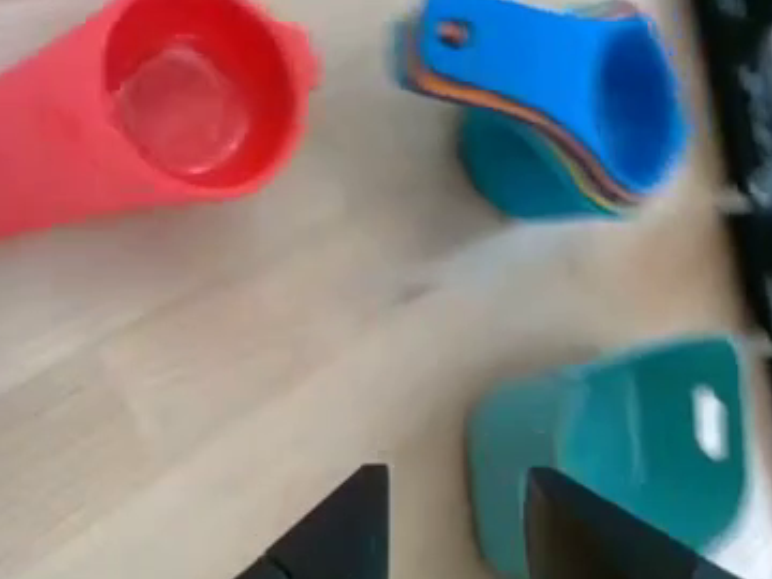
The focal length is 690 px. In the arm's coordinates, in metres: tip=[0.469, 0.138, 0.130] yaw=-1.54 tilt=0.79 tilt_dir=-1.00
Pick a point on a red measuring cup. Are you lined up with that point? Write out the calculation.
Red measuring cup: pixel (172, 95)
Where the gripper would land if lowered straight down: (153, 437)
Error right in the image ≈ 0.001 m
Error up in the image ≈ 0.099 m
Image right, in the arm's axes = (cos(yaw), sin(yaw)) = (cos(-1.54), sin(-1.54)) = (0.031, -1.000)
Image up, in the arm's axes = (-sin(yaw), cos(yaw)) = (1.000, 0.031)
Move = error right × image right + error up × image up = 0.001 × (0.031, -1.000) + 0.099 × (1.000, 0.031) = (0.099, 0.002) m
Target = tip + move = (0.469, 0.138) + (0.099, 0.002) = (0.568, 0.140) m
Distance to move = √(0.099² + 0.002²) = 0.099 m
Lined up (within 0.02 m)? 0.099 ≥ 0.02, so no
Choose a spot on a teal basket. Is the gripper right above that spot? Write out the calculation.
Teal basket: pixel (620, 449)
Where the gripper would land if lowered straight down: (153, 437)
Error right in the image ≈ 0.261 m
Error up in the image ≈ -0.019 m
Image right, in the arm's axes = (cos(yaw), sin(yaw)) = (cos(-1.54), sin(-1.54)) = (0.031, -1.000)
Image up, in the arm's axes = (-sin(yaw), cos(yaw)) = (1.000, 0.031)
Move = error right × image right + error up × image up = 0.261 × (0.031, -1.000) + (-0.019) × (1.000, 0.031) = (-0.011, -0.262) m
Target = tip + move = (0.469, 0.138) + (-0.011, -0.262) = (0.458, -0.124) m
Distance to move = √((-0.011)² + (-0.262)²) = 0.262 m
Lined up (within 0.02 m)? 0.262 ≥ 0.02, so no
